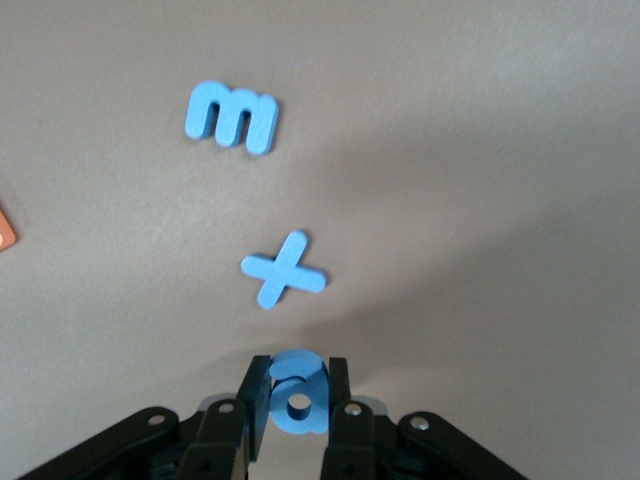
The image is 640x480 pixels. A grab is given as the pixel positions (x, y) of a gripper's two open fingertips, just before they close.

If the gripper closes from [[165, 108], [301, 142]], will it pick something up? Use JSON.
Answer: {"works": true}

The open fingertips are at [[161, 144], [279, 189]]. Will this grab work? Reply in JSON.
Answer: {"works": false, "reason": "misses"}

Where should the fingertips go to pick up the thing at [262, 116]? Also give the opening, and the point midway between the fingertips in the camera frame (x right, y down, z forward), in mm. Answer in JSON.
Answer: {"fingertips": [[223, 171], [245, 65]], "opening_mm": 46, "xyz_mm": [-39, -55, 169]}

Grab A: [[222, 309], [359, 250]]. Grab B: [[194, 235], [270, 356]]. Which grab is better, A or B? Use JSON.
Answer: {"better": "A", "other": "misses"}

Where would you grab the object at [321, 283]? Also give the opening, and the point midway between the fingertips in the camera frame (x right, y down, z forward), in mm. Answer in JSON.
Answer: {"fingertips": [[231, 288], [340, 247]], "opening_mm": 55, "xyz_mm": [-17, 11, 178]}

